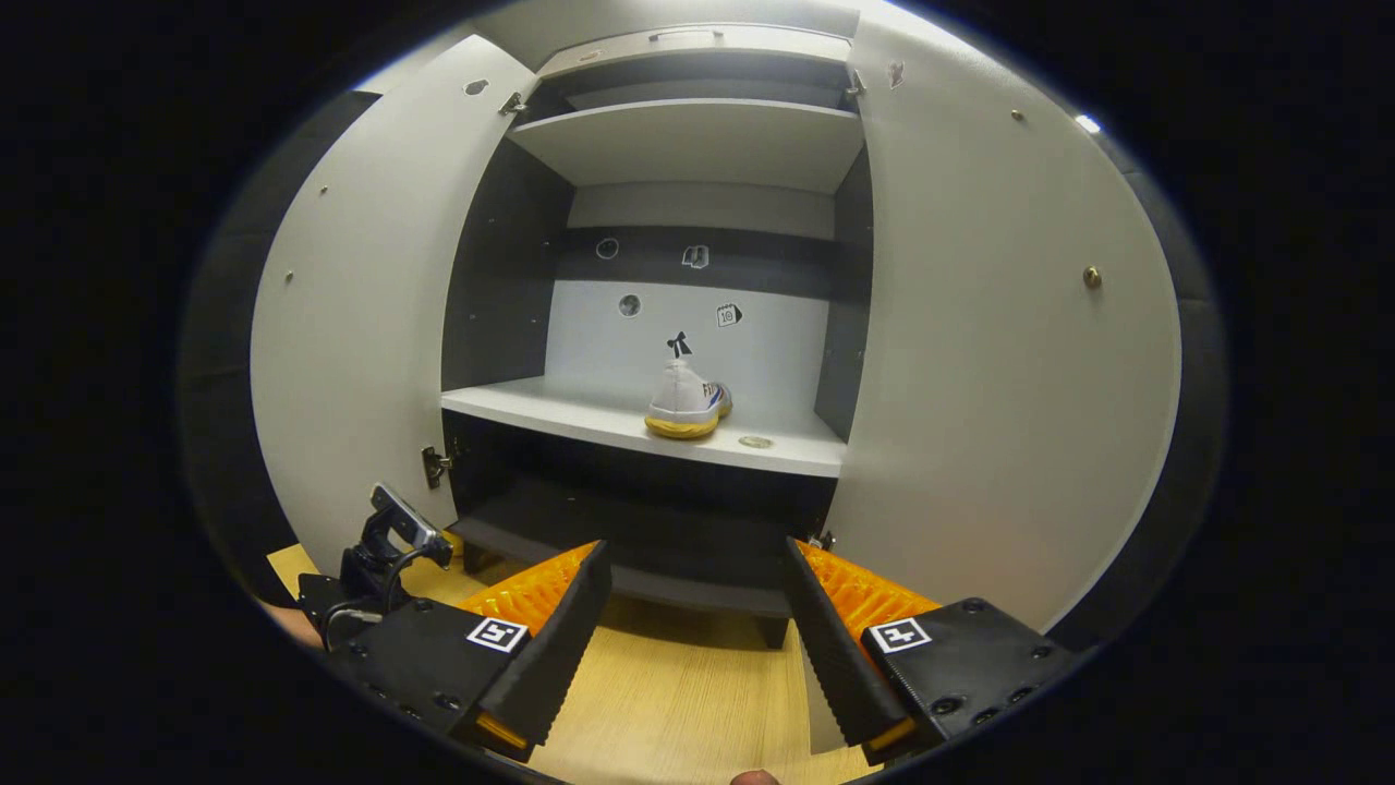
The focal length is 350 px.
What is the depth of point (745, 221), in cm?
50.1
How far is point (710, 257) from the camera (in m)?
0.52
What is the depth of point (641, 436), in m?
0.31
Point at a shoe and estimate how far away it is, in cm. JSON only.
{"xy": [690, 405], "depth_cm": 30.4}
